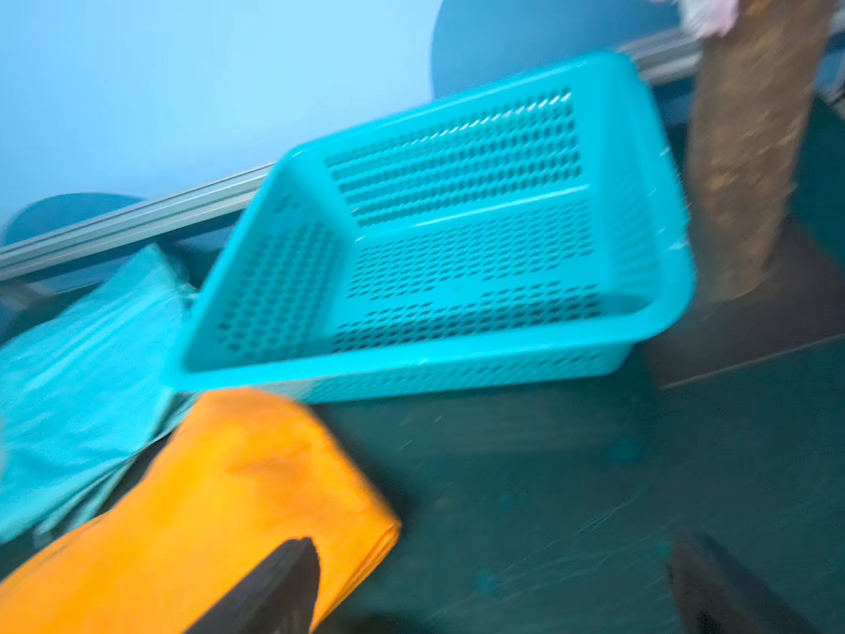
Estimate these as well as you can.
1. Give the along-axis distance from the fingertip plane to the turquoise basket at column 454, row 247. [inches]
14 in or so.
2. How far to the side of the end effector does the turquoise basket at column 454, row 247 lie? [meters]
That's 0.04 m left.
